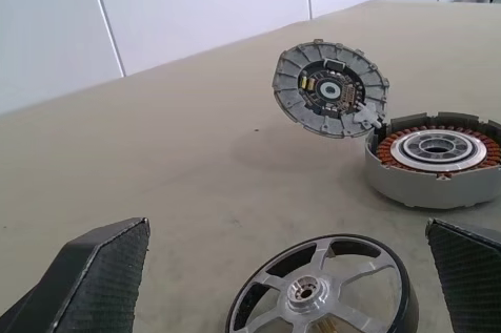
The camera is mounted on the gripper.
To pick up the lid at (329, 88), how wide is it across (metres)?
Probably around 0.084 metres.
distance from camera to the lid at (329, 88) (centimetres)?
The camera is 30.6 centimetres from the lid at (329, 88).
